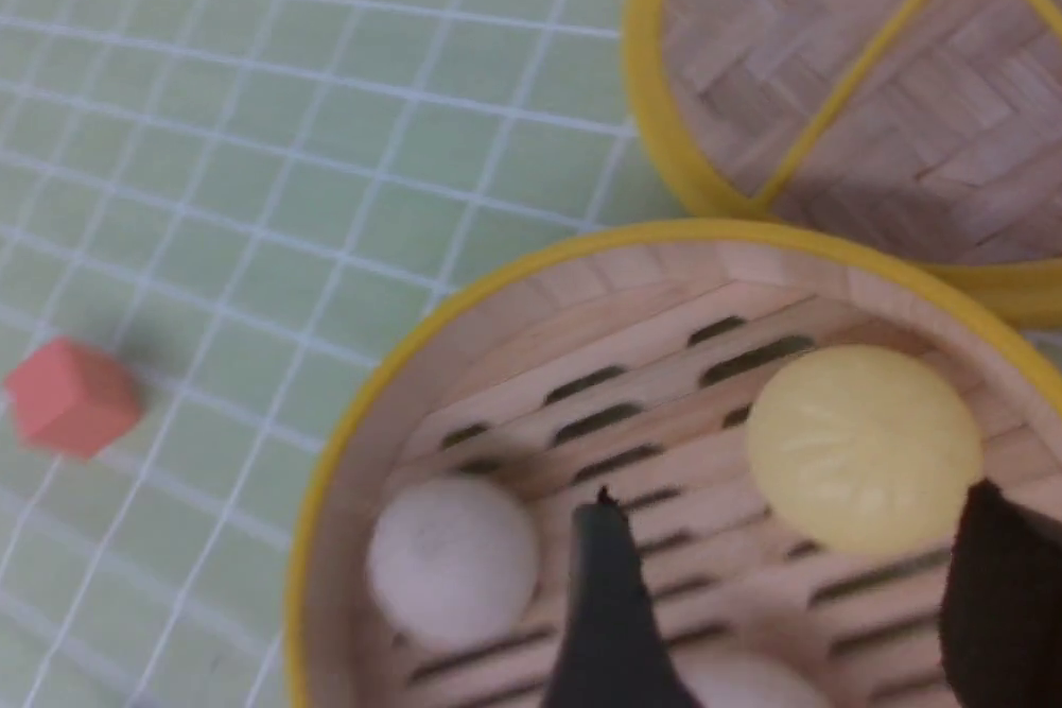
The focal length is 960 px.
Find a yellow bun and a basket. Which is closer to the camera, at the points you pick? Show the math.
Yellow bun: at (859, 430), depth ≈ 24.6 cm
Basket: at (572, 385), depth ≈ 31.4 cm
Depths: 24.6 < 31.4
Closer to the camera: yellow bun
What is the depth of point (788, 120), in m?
0.310
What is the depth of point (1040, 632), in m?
0.091
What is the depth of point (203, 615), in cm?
38.2
